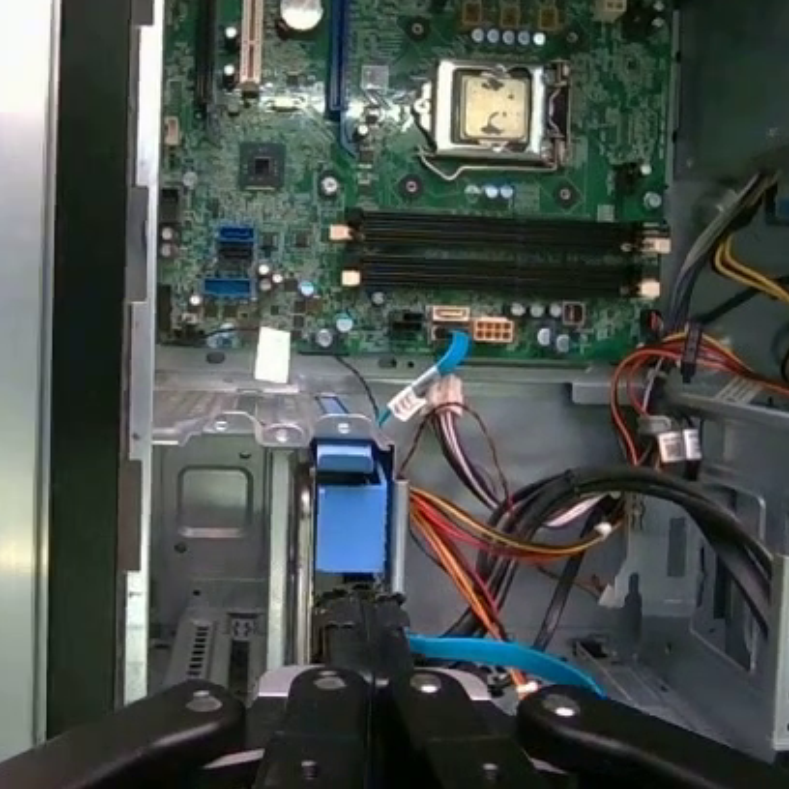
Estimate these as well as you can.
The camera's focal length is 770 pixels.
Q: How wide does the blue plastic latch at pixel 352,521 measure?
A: 2.1 cm
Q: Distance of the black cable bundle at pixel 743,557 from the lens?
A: 28.1 cm
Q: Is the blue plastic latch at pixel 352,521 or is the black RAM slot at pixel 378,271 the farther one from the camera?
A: the black RAM slot
